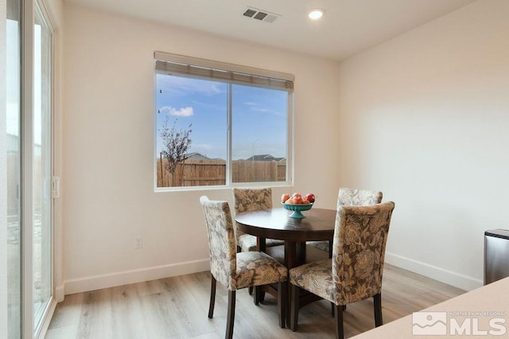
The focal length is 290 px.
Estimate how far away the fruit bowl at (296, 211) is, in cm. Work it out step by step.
Opposite edges: (282, 205), (312, 205)
Real span: about 25.0 cm
Span in the image = 312 - 282 = 30 px
Depth = focal length * real span / span in the image = 290 * 25.0 / 30 = 241.7 cm
